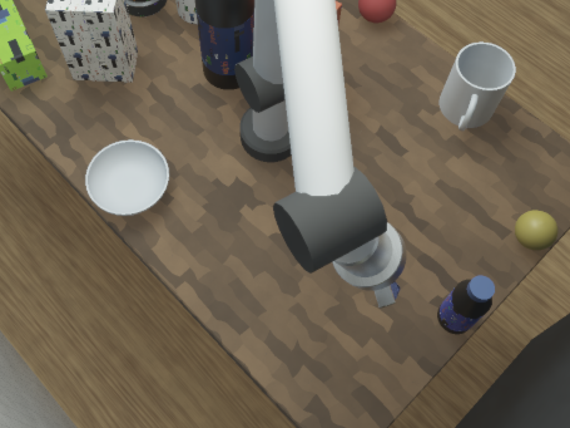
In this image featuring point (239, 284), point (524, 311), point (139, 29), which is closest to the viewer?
point (239, 284)

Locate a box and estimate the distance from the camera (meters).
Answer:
(93, 28), 0.991 meters

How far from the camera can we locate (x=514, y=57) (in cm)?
199.2

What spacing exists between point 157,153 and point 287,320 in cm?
31.5

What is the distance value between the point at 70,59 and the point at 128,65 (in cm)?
9.1

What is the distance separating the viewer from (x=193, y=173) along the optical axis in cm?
105.1

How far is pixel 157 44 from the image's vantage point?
1.148m

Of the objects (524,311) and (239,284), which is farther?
(524,311)

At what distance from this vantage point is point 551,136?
3.610 ft

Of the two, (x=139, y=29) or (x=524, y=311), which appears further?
(x=524, y=311)

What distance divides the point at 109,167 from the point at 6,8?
0.324 metres

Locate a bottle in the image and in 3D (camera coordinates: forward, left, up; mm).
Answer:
[223, 1], at (924, 83, 288)

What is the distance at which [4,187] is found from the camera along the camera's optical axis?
69.52 inches

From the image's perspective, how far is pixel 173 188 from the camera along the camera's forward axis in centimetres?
103.9

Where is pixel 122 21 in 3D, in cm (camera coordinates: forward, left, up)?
(101.4, 24.5, 28.8)

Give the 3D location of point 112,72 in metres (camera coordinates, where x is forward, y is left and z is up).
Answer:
(1.090, 0.279, 0.228)

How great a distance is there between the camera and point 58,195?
1.763 metres

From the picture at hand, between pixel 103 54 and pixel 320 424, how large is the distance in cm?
62.9

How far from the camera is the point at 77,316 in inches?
64.38
